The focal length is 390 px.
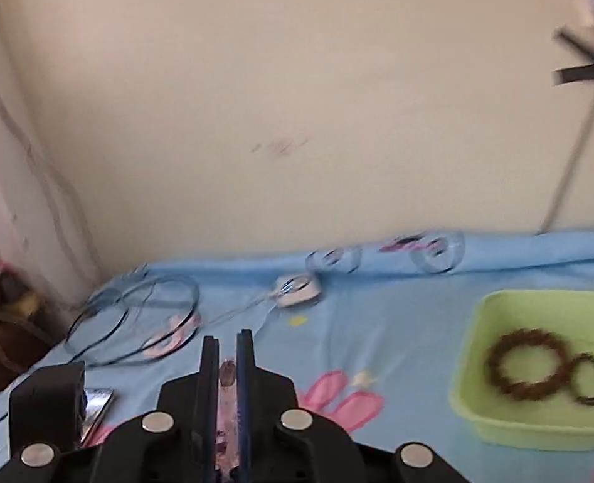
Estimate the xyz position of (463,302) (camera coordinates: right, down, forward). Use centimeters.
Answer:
(21.1, 7.3, 44.9)

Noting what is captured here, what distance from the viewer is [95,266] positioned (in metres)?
0.822

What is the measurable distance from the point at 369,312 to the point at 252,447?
1.425ft

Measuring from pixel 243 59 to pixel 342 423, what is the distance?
0.481 m

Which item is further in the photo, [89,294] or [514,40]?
[89,294]

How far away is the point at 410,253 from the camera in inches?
20.53

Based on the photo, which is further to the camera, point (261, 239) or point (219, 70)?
point (261, 239)

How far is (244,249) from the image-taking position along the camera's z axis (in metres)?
0.665

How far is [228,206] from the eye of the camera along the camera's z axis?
635mm

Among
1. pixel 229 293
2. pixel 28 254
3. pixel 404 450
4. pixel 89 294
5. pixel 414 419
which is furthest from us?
pixel 89 294

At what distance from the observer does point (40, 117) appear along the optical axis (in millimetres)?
689

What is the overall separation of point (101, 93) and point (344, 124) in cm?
44.7

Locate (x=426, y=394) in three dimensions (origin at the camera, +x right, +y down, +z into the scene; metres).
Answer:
(0.132, 0.146, 0.344)

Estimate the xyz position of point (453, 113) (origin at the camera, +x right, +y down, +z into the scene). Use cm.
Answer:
(20.6, -16.1, 45.0)

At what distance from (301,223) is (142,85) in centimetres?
35.5

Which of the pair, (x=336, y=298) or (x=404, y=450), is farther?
(x=336, y=298)

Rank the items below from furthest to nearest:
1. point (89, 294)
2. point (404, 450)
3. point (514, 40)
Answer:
point (89, 294) > point (514, 40) > point (404, 450)

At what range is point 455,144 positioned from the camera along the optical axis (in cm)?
46.7

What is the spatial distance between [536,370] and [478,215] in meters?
0.242

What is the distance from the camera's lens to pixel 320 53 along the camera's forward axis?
1.548ft

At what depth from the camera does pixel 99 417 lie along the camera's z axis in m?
0.400

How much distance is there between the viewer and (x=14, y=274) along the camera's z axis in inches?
27.76

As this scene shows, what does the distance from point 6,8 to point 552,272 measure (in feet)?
3.759
